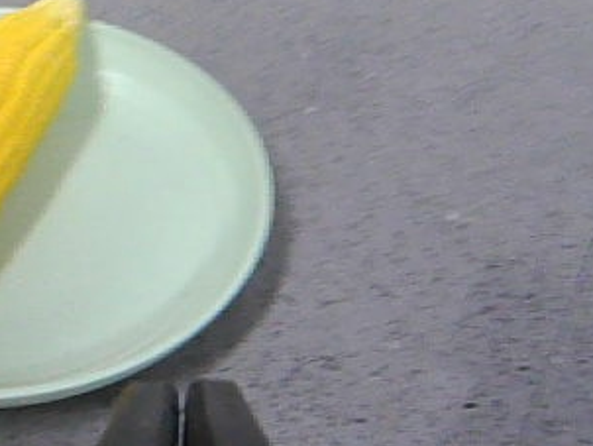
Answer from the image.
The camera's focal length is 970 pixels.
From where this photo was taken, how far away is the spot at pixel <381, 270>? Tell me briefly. The spot at pixel <381, 270> is at a depth of 14 in.
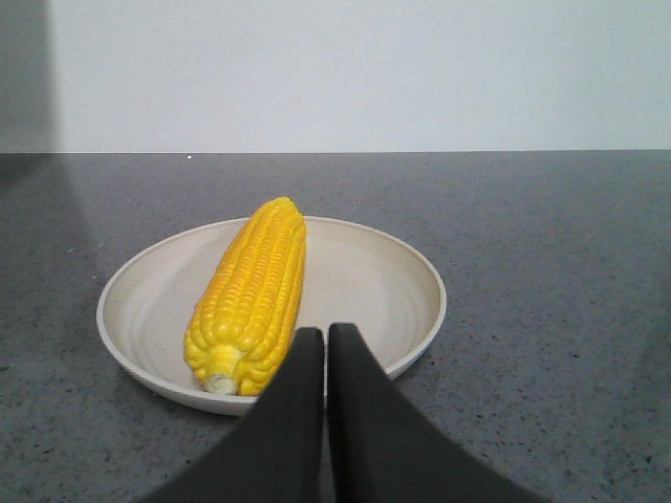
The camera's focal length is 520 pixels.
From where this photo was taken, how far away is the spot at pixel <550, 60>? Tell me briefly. The spot at pixel <550, 60> is at a depth of 24 in.
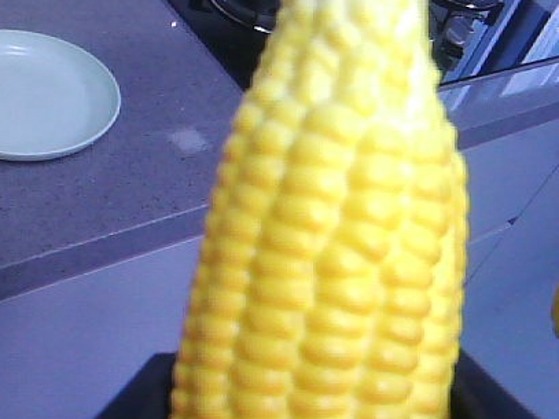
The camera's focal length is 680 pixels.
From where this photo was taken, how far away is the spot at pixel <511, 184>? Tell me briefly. The spot at pixel <511, 184> is at a depth of 49 in.
